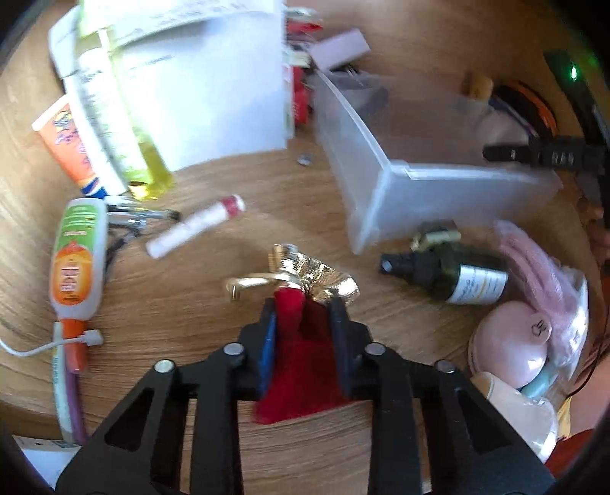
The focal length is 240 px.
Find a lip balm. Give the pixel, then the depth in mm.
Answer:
[194, 228], 159 mm

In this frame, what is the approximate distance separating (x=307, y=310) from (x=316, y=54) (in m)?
0.25

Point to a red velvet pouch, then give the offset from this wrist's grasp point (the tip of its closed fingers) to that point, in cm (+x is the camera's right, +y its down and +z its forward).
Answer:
(301,365), offset (-0.1, 1.9, -3.5)

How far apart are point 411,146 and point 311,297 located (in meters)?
0.22

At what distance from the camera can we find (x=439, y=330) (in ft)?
0.43

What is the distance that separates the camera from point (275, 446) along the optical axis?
94 mm

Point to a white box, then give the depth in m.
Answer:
(213, 87), 0.153 m

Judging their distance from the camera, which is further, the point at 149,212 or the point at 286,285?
the point at 149,212

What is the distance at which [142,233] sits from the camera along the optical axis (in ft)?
0.55

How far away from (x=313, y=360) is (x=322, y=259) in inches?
2.98

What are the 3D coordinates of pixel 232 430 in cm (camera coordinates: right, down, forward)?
(-1.9, 4.8, 4.5)

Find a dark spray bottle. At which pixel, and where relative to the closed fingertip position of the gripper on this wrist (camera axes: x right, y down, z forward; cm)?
(457, 274), offset (8.7, -1.9, -1.8)

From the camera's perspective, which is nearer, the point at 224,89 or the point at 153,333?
the point at 153,333

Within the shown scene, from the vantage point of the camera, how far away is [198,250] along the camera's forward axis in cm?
16.1

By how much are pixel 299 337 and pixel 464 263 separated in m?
0.10

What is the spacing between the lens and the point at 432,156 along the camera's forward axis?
0.23 metres

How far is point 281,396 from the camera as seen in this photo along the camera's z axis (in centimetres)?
8.8

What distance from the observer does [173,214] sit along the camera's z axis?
173 mm

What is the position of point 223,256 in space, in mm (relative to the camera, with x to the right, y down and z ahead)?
(-57, 7, 159)

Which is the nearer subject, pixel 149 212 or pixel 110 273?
pixel 110 273

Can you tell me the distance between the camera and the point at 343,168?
0.547ft
